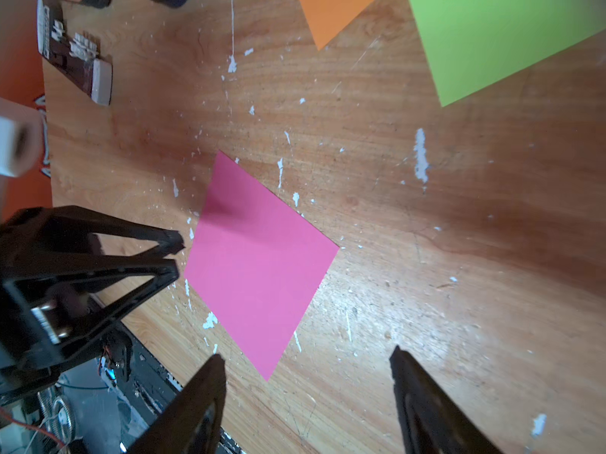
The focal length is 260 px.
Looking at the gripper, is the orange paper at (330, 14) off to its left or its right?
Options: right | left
right
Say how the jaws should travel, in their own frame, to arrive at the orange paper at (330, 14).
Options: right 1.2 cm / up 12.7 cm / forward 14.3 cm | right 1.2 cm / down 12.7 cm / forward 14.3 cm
right 1.2 cm / up 12.7 cm / forward 14.3 cm
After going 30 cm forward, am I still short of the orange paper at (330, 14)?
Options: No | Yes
No
